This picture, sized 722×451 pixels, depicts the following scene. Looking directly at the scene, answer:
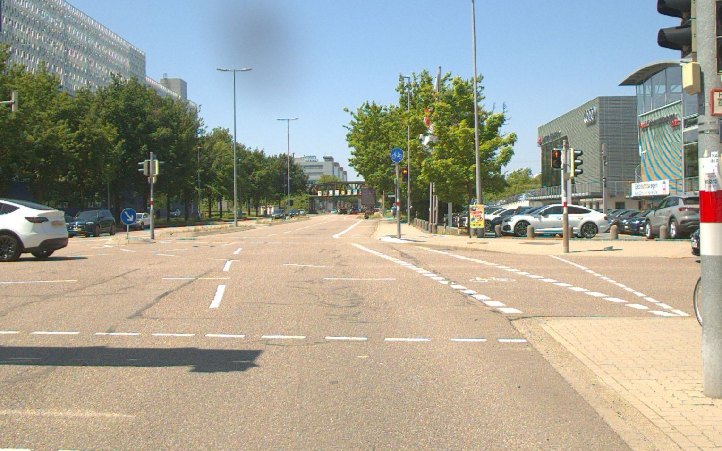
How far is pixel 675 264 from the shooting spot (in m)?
17.5

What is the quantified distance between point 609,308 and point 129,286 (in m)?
8.27

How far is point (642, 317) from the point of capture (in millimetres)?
9835

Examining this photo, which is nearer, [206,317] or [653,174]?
[206,317]

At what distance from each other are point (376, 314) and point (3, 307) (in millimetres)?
5341

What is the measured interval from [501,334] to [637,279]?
6.79m

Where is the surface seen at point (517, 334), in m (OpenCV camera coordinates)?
(1.79, 1.19, 8.69)

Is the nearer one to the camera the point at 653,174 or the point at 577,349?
the point at 577,349

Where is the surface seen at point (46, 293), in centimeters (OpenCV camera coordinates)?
(-526, 107, 1309)

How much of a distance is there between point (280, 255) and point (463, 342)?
1411 centimetres

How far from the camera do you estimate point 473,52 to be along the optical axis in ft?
97.9

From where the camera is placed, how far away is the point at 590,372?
684 cm

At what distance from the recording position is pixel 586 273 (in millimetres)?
15584

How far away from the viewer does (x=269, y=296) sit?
12.1 meters

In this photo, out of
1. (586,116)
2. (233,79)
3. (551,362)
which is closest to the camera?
(551,362)

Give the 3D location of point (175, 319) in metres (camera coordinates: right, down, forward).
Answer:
(-2.35, 1.13, 9.83)

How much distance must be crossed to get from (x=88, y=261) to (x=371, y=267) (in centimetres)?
788

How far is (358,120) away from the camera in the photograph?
6551 centimetres

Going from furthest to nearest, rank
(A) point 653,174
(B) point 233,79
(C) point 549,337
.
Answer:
(A) point 653,174 → (B) point 233,79 → (C) point 549,337

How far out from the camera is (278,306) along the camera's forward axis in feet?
36.2

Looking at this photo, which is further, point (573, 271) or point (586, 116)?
point (586, 116)

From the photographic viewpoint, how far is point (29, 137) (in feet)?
174

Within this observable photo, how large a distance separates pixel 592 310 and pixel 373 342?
3899 millimetres
